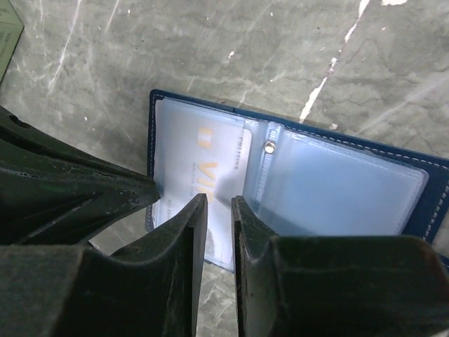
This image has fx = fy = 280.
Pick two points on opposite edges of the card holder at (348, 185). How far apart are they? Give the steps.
True size ≈ 15.8 cm
Opposite edges: (148, 169), (434, 234)
Size in the image = √((434 − 148)² + (234 − 169)²) = 293 px
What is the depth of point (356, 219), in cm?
12.7
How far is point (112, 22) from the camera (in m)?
0.175
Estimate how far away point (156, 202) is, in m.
0.190
